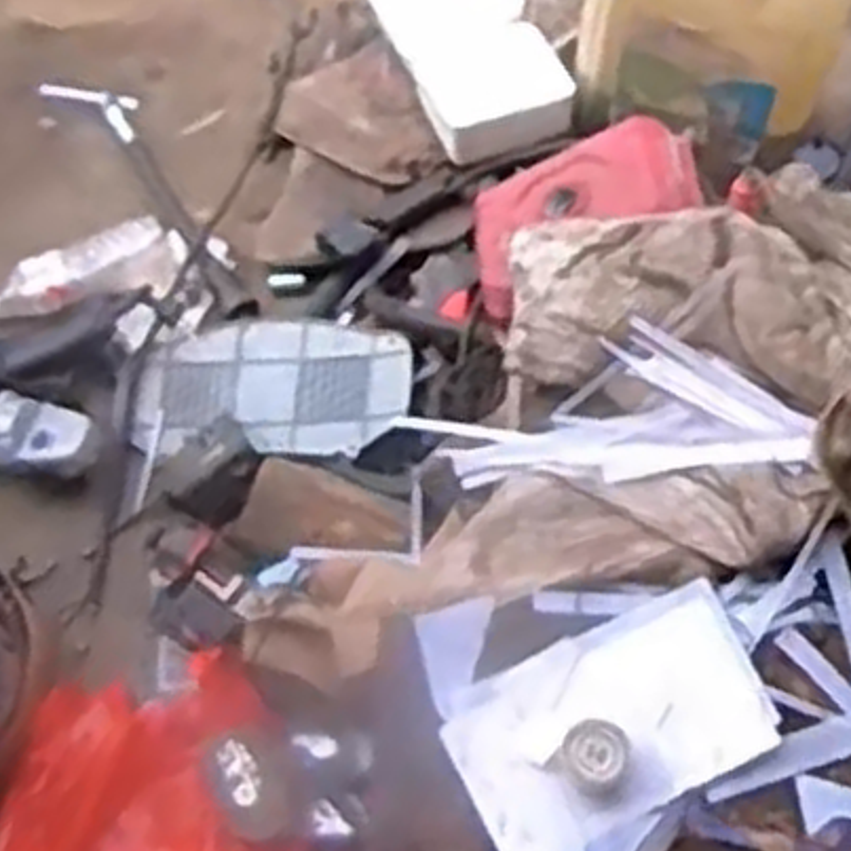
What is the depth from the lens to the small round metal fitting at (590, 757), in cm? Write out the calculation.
Edge pixels: (593, 718), (593, 795)
True size across the line of sight ≈ 3.7 cm
Size in pixels = 795 − 718 = 77 px
Focal length ≈ 1500 px
Depth = focal length × true size / size in pixels = 1500 × 3.7 / 77 = 72.1 cm
